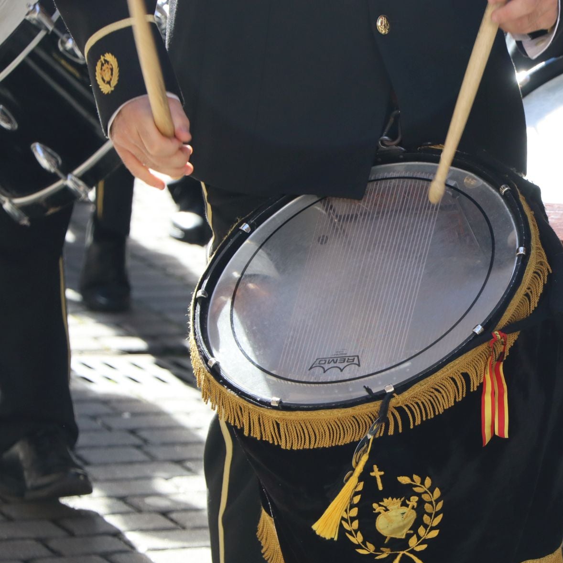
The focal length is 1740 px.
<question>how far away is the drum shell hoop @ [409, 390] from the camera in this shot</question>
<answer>1.53 metres.</answer>
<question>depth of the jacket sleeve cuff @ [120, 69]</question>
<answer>1.72 metres.</answer>
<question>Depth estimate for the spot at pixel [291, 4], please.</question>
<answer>1.65 metres.</answer>
